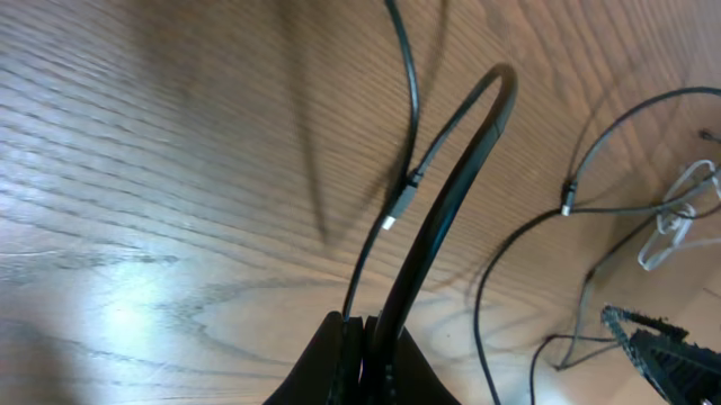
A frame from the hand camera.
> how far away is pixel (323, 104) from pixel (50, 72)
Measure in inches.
approximately 4.2 in
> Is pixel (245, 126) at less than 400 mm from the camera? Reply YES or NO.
YES
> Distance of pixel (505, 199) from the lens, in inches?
approximately 11.6 in
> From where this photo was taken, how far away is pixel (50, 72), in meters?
approximately 0.128 m
